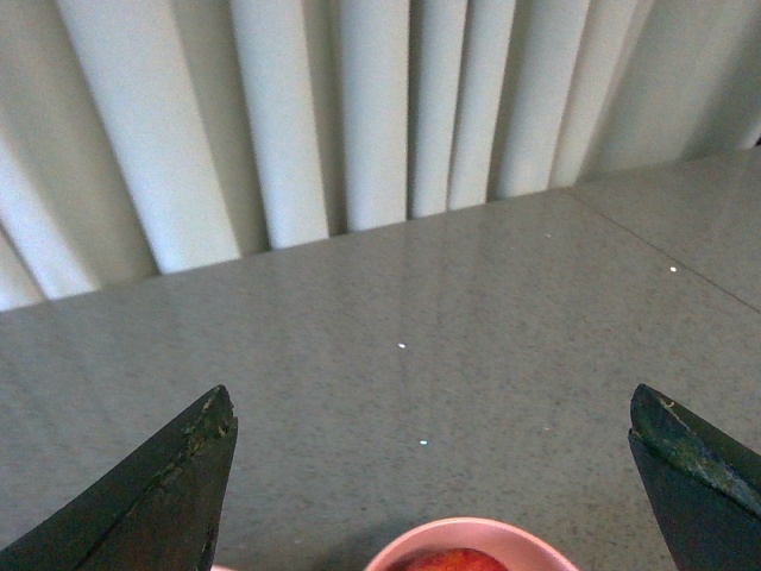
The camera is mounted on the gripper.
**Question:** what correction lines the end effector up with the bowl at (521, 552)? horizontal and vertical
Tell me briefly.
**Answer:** 7 centimetres right and 17 centimetres down, then it's aligned.

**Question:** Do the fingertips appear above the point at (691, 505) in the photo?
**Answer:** Yes.

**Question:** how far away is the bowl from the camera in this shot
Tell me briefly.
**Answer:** Somewhere near 25 centimetres.

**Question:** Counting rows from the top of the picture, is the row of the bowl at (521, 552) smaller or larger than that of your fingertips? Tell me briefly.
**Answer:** The row number is larger for the bowl at (521, 552).

